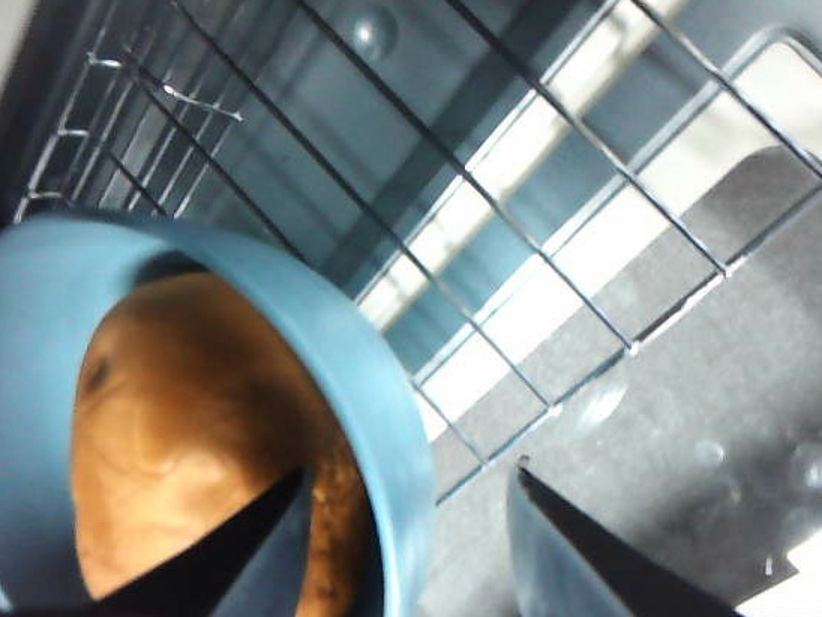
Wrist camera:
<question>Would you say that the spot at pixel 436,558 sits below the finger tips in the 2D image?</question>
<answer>Yes.</answer>
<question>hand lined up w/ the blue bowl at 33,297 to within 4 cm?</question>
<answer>No</answer>
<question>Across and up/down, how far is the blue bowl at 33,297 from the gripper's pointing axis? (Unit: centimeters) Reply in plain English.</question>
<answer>In the end effector's frame, pointing the fingers straight at the blue bowl at 33,297 calls for a shift of 8.4 cm to the left and 3.0 cm up.</answer>
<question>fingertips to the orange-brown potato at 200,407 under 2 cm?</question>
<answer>No</answer>
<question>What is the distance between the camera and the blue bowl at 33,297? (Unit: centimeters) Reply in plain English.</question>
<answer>Looking through the camera, the blue bowl at 33,297 is about 14.9 cm away.</answer>
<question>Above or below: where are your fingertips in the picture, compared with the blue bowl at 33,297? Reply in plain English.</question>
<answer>The fingertips appear below the blue bowl at 33,297 in the picture.</answer>
